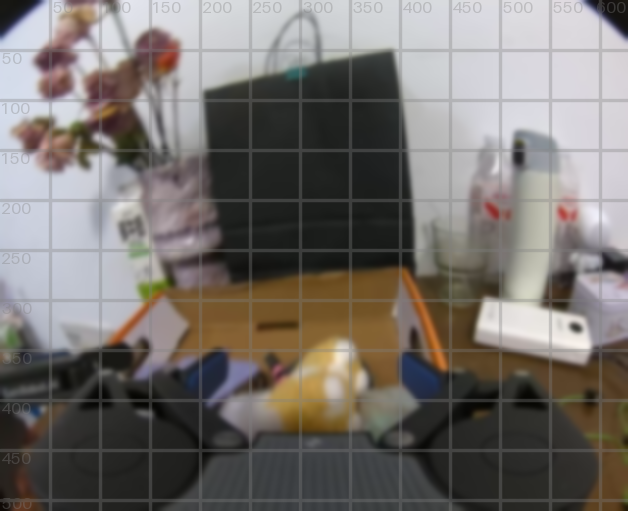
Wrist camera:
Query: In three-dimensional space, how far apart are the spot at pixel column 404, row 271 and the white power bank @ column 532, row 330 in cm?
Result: They're about 16.6cm apart.
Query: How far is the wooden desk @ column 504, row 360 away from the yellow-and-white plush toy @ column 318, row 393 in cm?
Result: That's roughly 22.0cm.
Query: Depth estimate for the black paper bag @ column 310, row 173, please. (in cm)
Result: Somewhere near 33.4cm.
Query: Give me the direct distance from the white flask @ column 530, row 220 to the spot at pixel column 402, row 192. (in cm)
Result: Estimated: 15.7cm.
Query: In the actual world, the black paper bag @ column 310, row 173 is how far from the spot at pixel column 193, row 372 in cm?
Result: Roughly 28.7cm in a straight line.
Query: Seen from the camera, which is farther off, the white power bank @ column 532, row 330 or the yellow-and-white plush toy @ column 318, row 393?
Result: That's the white power bank.
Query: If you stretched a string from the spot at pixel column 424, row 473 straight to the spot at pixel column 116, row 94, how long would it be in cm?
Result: That's roughly 41.4cm.
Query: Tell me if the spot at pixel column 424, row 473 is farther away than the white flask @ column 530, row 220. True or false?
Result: False
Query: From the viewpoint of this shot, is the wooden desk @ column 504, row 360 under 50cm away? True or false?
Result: True
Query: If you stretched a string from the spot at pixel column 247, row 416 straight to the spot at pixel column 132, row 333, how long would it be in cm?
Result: roughly 20.8cm
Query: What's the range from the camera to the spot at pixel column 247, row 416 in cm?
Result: 19.1cm, roughly.
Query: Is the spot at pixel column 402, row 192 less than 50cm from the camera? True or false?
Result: True
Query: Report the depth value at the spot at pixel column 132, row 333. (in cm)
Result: 30.2cm or so.
